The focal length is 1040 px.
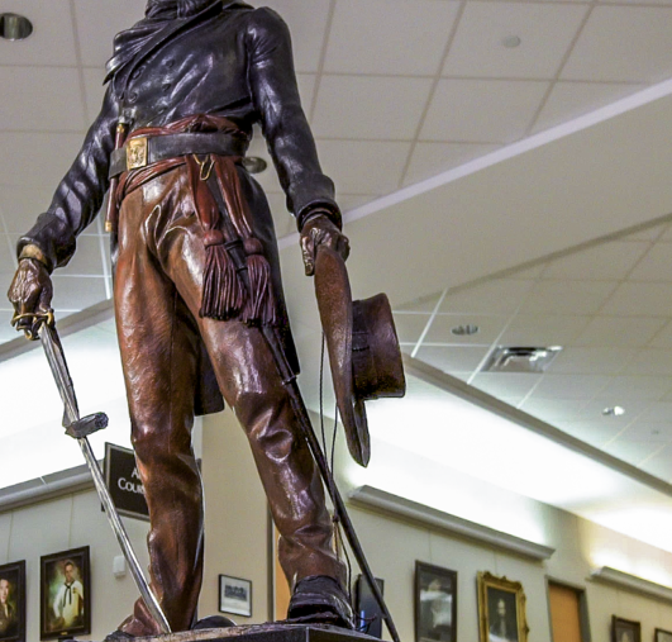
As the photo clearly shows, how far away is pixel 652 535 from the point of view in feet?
53.3

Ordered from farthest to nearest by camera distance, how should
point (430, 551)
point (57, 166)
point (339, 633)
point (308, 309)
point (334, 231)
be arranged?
point (430, 551) → point (308, 309) → point (57, 166) → point (334, 231) → point (339, 633)

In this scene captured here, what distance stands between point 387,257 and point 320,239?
581cm

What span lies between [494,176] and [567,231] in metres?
0.97

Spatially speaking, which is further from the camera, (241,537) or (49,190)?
(241,537)

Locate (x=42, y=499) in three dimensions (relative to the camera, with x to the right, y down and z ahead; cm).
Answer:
(-292, 177, 1007)

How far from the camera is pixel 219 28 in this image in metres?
2.55

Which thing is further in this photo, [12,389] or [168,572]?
[12,389]

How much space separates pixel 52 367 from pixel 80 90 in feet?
13.6

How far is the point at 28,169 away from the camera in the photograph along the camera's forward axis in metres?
6.89

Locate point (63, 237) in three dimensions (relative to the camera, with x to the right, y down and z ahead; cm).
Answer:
(-67, -21, 256)

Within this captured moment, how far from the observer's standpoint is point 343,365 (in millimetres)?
2028

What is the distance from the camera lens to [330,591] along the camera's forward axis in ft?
6.46

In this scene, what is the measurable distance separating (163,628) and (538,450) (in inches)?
425

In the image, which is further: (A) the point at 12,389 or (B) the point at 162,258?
(A) the point at 12,389

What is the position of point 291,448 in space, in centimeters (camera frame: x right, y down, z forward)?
(-9, 26, 211)

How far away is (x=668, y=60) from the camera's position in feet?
20.3

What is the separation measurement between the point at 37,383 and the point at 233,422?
2.04 m

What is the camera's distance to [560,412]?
1156cm

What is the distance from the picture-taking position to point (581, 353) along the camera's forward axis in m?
10.1

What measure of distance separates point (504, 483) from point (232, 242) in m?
11.8

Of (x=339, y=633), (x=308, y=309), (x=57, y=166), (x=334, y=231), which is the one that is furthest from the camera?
(x=308, y=309)

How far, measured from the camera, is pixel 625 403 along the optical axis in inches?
449
